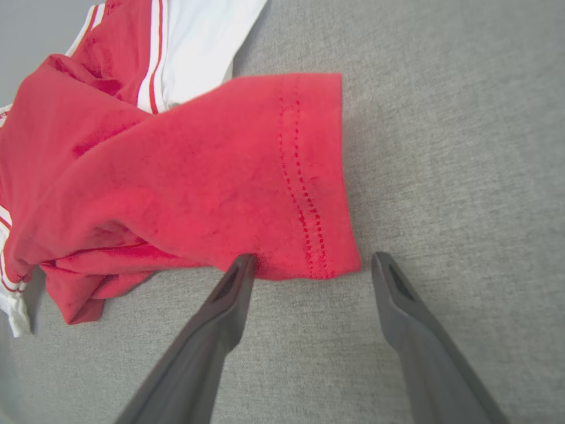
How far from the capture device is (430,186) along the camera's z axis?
97mm

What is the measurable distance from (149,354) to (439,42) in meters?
0.195

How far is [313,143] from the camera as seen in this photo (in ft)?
0.315

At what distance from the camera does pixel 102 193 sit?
133 mm

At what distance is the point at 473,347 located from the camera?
0.079 m

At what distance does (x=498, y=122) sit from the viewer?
0.090 m

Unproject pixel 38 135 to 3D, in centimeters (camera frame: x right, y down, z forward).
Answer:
(-14.6, -4.6, 18.8)

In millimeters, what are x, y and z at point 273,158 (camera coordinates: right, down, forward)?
(-3, -18, 99)

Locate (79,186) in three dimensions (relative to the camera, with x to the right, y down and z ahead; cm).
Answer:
(-8.8, -1.1, 13.5)

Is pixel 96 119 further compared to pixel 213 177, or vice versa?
pixel 96 119

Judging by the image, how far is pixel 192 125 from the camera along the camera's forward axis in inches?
4.27

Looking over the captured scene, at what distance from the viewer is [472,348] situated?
0.258 feet

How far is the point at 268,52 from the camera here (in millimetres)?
157

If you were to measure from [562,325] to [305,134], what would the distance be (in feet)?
0.305

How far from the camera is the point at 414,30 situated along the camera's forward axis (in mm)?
115

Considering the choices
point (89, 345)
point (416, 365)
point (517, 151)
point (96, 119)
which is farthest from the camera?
point (89, 345)

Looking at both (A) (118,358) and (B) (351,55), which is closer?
(B) (351,55)

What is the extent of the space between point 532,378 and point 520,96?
8.6cm

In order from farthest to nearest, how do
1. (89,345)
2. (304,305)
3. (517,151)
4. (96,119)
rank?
(89,345), (96,119), (304,305), (517,151)

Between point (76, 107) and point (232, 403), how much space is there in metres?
0.174

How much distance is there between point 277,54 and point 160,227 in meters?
0.102

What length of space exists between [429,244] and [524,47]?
0.073 metres

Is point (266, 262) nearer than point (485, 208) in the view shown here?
No
